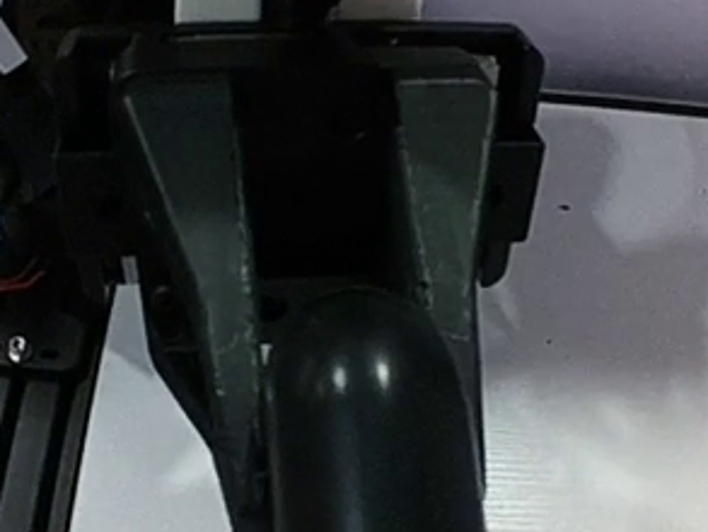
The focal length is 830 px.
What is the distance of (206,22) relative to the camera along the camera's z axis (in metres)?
0.168

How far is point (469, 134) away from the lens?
0.143 metres

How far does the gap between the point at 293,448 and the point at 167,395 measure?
0.371 meters

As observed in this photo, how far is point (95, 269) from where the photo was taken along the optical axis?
0.183 metres

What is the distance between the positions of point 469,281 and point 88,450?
349 mm

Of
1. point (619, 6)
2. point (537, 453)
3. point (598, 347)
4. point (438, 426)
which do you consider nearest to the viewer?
point (438, 426)

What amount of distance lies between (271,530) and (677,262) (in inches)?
18.83

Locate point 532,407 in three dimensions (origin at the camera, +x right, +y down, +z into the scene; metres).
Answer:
(0.101, 0.080, 0.457)

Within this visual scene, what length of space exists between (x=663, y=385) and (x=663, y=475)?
0.192 ft

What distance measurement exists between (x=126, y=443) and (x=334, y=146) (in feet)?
1.027

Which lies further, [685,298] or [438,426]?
[685,298]

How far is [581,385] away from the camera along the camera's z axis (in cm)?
46.6

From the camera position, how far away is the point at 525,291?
0.506m

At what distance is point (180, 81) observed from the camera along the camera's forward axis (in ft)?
0.474

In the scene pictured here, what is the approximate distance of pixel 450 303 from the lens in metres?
0.124

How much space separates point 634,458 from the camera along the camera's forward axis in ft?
1.445

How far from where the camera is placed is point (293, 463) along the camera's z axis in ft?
0.298

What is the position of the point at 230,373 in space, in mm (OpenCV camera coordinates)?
(-17, 15, 115)

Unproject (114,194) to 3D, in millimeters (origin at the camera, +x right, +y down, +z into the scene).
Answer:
(-50, -15, 169)

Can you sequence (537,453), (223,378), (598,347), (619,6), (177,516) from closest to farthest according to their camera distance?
(223,378), (177,516), (537,453), (598,347), (619,6)

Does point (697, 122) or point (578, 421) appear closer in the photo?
point (578, 421)

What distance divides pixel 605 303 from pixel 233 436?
428 mm

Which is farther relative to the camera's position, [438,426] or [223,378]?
[223,378]
